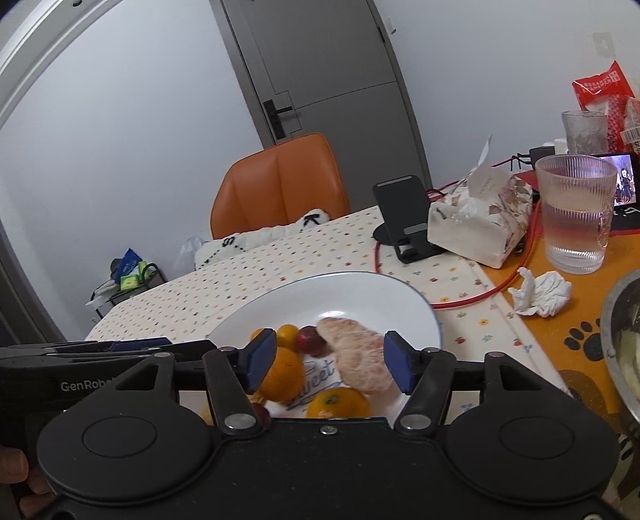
<question>How much distance separates the camera from point [362, 503] (m)?</question>
<answer>0.04 meters</answer>
<question>Tell me the distance from the viewpoint to point [277, 79]. Measure in m.</question>
<answer>1.40 meters</answer>
<question>Length of the straight line joining point [277, 79] and point [126, 68] (m)?</question>
<answer>1.02 meters</answer>
<question>What is the direct line distance between point [362, 503] and point [364, 29] (m)?</question>
<answer>1.87 meters</answer>
<question>Need depth of point [364, 29] from the camera. Measure in m.</question>
<answer>1.29 meters</answer>
<question>Please determine whether point [126, 68] is closer to the camera than point [559, 340]. (yes/no)</question>
<answer>no</answer>
